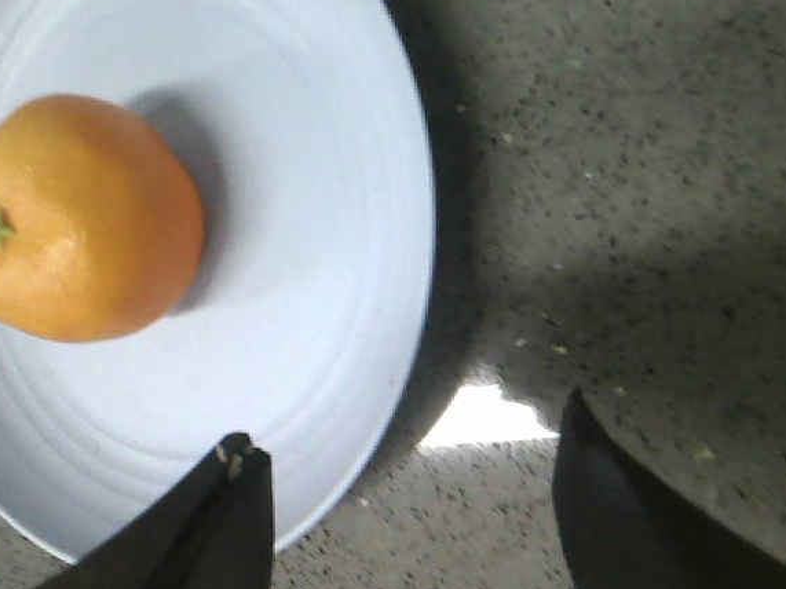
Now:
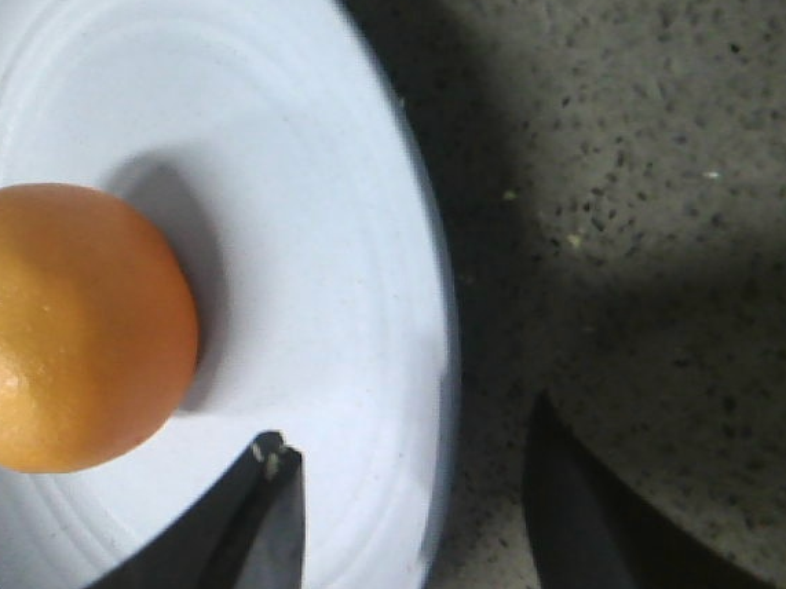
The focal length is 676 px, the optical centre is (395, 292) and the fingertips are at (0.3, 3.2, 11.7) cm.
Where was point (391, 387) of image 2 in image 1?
[370, 258]
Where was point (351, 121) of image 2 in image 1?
[345, 53]
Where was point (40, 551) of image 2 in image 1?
[25, 460]
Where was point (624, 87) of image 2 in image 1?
[539, 28]
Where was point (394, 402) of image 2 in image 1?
[372, 270]
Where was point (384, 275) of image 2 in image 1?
[366, 172]
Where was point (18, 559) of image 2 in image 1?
[5, 465]
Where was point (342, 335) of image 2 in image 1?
[328, 224]
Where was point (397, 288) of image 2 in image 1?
[377, 180]
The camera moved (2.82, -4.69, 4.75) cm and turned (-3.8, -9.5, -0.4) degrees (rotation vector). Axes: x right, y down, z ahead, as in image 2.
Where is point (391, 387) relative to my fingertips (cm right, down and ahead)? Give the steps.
Same point in image 1: (370, 258)
Lens distortion: small
With the camera's turn undone = (370, 258) rotated by (3.8, 9.5, 0.4) degrees = (483, 213)
Disparity in y = 213 − 387 = -174 px
Pixels from centre = 213 − 292 = -79 px
Depth = (focal length × move down − pixels from centre × move ahead) / disparity = (676 × (-4.69) − (-79) × 4.75) / (-174) = (-3170.44 − (-375.25)) / (-174) = -2795.19 / (-174) = 16.1 cm
Right of the camera = (x − centre x) × depth / focal length = (391 − 395) × 16.1 / 676 = -0.1 cm
Down from the camera = (y − centre y) × depth / focal length = (387 − 292) × 16.1 / 676 = 2.3 cm
From the fingertips = (right, down, depth) − fingertips = (-0.1, 2.3, 16.1) − (0.3, 3.2, 11.7) = (-0.4, -0.9, 4.4) cm
Between the fingers? no
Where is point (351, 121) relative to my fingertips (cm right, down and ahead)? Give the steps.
Same point in image 1: (345, 53)
Lens distortion: small
With the camera's turn undone = (345, 53) rotated by (3.8, 9.5, 0.4) degrees = (459, 1)
Disparity in y = 1 − 121 = -120 px
Pixels from centre = 1 − 292 = -291 px
Depth = (focal length × move down − pixels from centre × move ahead) / disparity = (676 × (-4.69) − (-291) × 4.75) / (-120) = (-3170.44 − (-1382.25)) / (-120) = -1788.19 / (-120) = 14.9 cm
Right of the camera = (x − centre x) × depth / focal length = (351 − 395) × 14.9 / 676 = -1.0 cm
Down from the camera = (y − centre y) × depth / focal length = (121 − 292) × 14.9 / 676 = -3.8 cm
From the fingertips = (right, down, depth) − fingertips = (-1.0, -3.8, 14.9) − (0.3, 3.2, 11.7) = (-1.3, -7.0, 3.2) cm
Between the fingers? no
